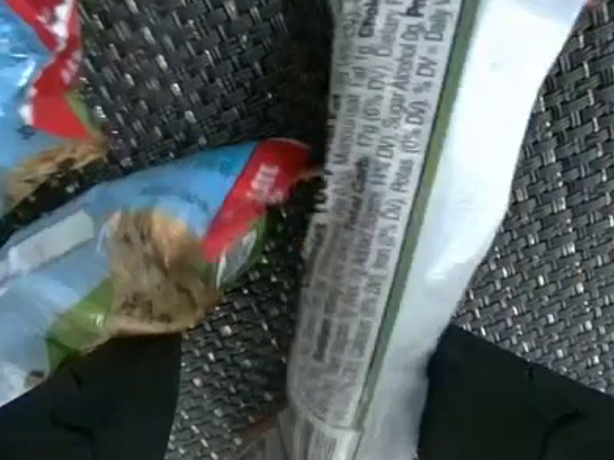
What's the length of the vector from point (519, 28) to point (420, 227) (millimetres)? Tell me briefly. About 28 mm, straight-line.
What's the length of the vector from point (10, 445) to point (224, 50) (millimetres)? Tell me briefly. About 68 mm, straight-line.
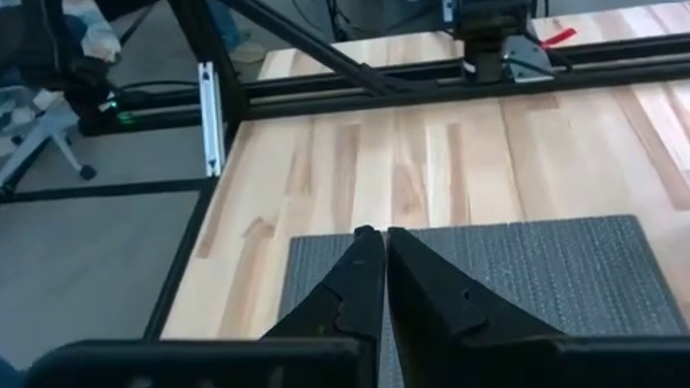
What's the length of the vector from point (514, 134) to point (92, 305) (millimetres)? Tell me briefly. About 1533 mm, straight-line.
What's the length of the vector from point (467, 123) to point (104, 105) (millimetres)? Tell me briefly. About 556 mm, straight-line.
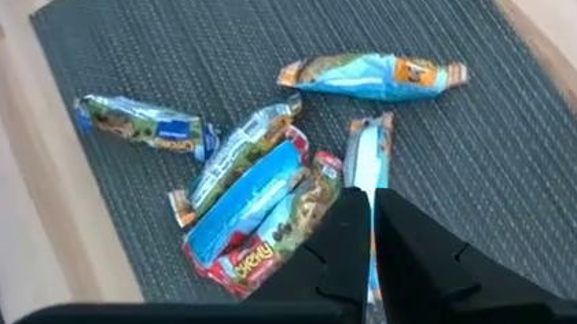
What's the length of the vector from point (493, 133) to point (390, 120) (millimetres)? Tell me briefly. About 76 mm, straight-line.
What's the length of the vector from point (70, 14) to point (414, 117) (millimetres)? Tell me briefly. About 333 mm, straight-line.
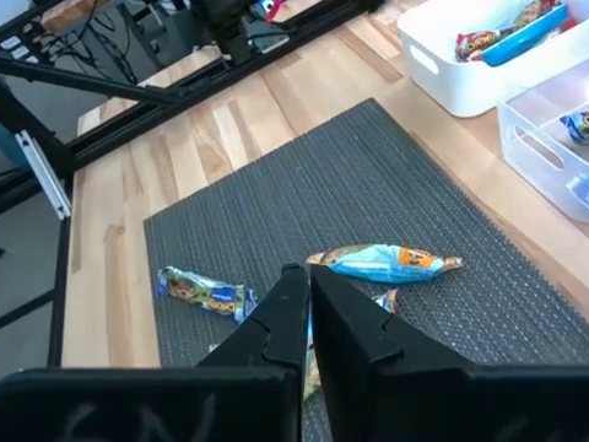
What's the length of the vector from point (275, 198) to point (538, 273) (millimetres)? Tell me briefly. About 282 mm, straight-line.
What's the length of the vector from point (16, 31) to point (411, 323) (millimetres)? Tell me briefly. About 1756 mm, straight-line.
